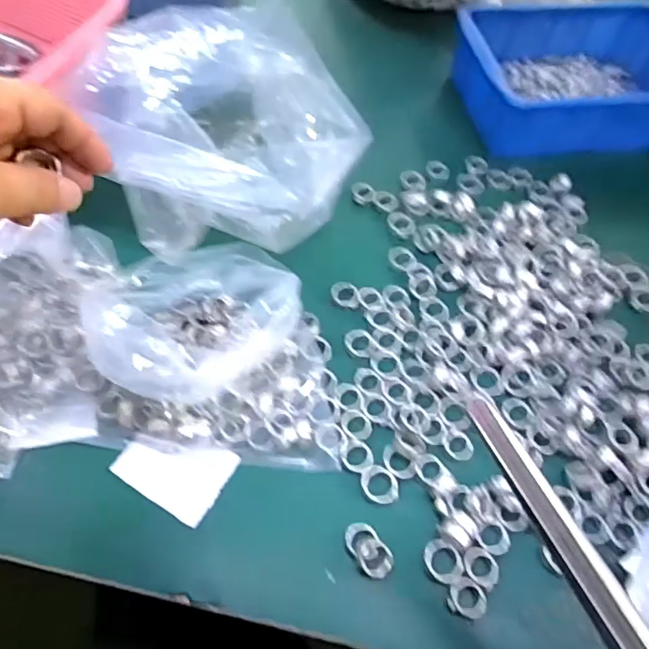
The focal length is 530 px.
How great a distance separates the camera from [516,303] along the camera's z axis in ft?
1.47

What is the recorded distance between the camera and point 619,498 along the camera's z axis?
378 millimetres

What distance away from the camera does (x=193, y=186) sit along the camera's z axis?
437 millimetres

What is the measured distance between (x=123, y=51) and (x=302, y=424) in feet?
1.03

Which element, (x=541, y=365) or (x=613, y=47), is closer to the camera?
(x=541, y=365)

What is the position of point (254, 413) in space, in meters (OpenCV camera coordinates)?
(-0.050, 0.064, 0.375)

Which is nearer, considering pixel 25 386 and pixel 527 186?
pixel 25 386

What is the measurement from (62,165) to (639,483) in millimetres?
417

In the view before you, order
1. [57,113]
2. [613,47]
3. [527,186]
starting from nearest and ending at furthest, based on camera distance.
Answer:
[57,113]
[527,186]
[613,47]

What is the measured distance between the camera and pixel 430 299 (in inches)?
17.99

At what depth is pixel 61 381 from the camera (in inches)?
14.59

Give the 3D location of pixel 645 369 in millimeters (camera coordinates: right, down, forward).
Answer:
(250, 36, 427)

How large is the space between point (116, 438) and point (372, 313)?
0.22 metres

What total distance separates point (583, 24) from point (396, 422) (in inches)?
21.80

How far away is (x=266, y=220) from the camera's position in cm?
45.2

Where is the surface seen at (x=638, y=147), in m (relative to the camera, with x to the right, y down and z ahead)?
(0.327, -0.184, 0.578)

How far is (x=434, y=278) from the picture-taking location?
0.47 meters

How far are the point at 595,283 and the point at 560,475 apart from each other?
181 mm

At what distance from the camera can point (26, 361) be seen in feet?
1.22

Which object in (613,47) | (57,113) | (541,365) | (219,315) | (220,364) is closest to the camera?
(57,113)

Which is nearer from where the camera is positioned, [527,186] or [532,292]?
[532,292]

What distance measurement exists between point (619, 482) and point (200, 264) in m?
0.35

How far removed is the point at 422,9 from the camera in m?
0.70
